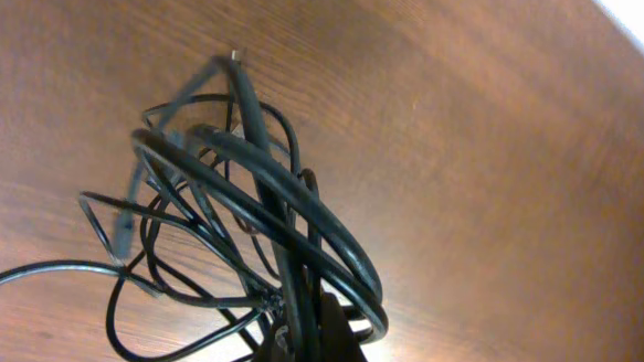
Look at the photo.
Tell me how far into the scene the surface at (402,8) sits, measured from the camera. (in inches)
12.5 in.
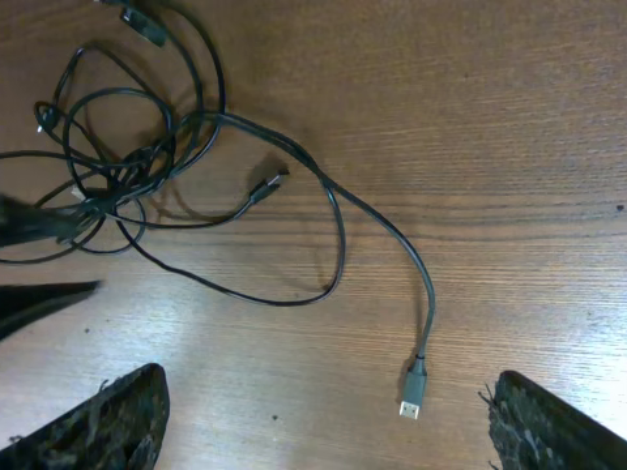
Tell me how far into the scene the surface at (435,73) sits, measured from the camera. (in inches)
9.3 in.
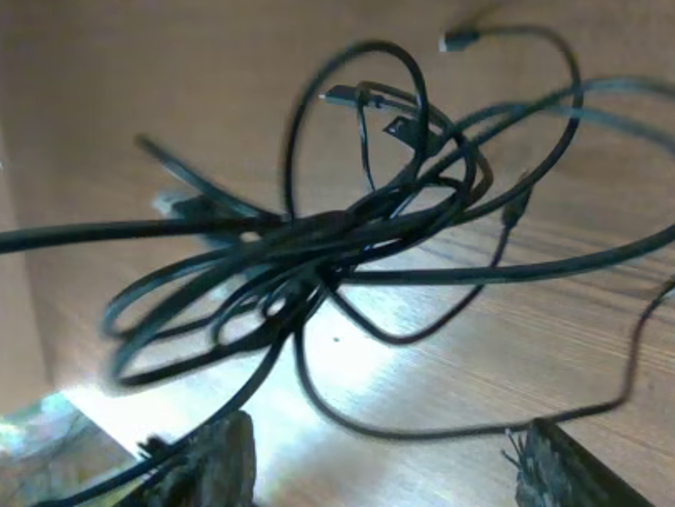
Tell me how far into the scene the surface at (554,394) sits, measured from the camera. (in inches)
11.6 in.
